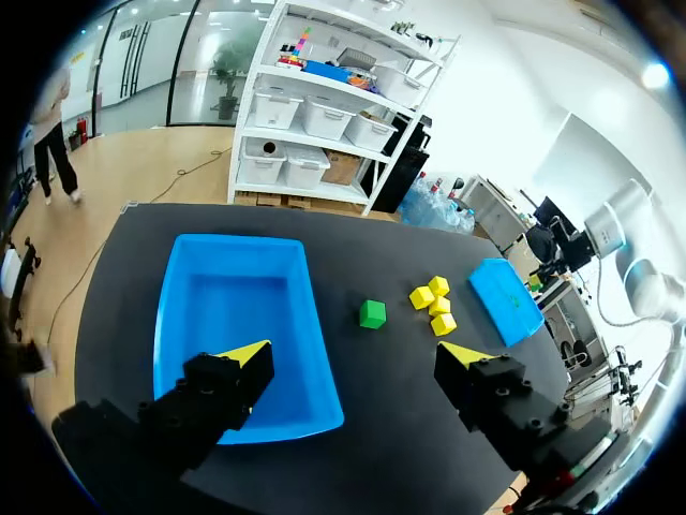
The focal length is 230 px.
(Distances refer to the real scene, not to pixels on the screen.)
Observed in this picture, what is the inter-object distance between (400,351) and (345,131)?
1611mm

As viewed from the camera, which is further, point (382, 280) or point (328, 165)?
point (328, 165)

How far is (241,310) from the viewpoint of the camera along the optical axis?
264mm

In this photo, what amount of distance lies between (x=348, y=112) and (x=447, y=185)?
1.646m

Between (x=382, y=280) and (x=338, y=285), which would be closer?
(x=338, y=285)

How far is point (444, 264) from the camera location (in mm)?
540

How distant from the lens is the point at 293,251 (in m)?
0.291

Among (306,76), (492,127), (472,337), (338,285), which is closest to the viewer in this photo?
(338,285)

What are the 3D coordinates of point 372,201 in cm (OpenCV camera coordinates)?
(15.8, -50.7, 182.6)

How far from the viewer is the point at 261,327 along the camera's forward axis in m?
0.261

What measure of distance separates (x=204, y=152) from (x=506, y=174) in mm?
3591

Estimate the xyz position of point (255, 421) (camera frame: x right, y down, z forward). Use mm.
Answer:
(-106, 173, 184)

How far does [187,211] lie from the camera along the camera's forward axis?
318mm

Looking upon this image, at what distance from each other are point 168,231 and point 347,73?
1.358m

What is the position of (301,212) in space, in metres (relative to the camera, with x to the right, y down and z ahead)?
(-0.105, -0.100, 0.443)

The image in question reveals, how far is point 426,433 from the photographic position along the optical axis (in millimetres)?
239

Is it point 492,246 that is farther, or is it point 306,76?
point 306,76

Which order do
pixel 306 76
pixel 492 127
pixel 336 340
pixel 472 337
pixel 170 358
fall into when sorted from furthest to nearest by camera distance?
pixel 492 127
pixel 306 76
pixel 472 337
pixel 336 340
pixel 170 358

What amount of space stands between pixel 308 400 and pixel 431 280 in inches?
13.95

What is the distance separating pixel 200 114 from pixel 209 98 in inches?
9.36

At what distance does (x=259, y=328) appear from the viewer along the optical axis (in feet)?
0.851

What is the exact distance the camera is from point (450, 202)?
73.79 inches

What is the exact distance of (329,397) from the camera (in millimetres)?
183
